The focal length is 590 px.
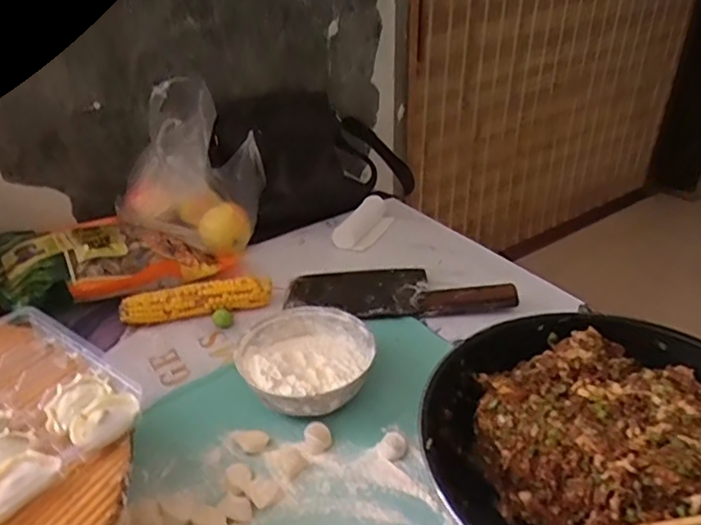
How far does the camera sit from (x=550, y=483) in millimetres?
497

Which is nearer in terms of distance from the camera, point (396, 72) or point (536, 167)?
point (396, 72)

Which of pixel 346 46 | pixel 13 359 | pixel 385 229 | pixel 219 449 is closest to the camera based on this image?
pixel 13 359

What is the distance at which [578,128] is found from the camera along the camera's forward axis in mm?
1949

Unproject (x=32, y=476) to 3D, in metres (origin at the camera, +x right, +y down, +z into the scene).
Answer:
(-0.214, 0.144, 0.386)

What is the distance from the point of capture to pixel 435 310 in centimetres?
74.3

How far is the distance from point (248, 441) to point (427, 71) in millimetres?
1070

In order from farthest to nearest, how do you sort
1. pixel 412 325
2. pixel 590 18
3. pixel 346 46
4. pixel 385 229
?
1. pixel 590 18
2. pixel 346 46
3. pixel 385 229
4. pixel 412 325

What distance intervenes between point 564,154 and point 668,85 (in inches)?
16.66

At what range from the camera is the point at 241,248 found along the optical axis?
0.906 m

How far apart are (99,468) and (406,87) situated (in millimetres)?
1007

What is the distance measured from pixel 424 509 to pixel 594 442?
0.154m

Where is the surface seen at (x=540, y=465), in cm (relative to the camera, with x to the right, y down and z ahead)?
(16.0, 17.2, 49.9)

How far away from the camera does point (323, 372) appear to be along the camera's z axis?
0.611 meters

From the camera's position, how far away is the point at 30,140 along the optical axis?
857 mm

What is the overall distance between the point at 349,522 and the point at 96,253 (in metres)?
0.491

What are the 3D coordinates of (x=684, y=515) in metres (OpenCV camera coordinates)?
(0.260, 0.198, 0.463)

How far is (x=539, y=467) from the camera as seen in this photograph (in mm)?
499

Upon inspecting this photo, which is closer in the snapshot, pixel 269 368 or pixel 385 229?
pixel 269 368

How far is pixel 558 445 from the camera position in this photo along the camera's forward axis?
0.492 m

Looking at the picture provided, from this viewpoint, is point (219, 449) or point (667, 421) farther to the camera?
point (219, 449)

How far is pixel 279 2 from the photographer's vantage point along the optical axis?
3.282ft

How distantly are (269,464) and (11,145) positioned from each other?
622mm
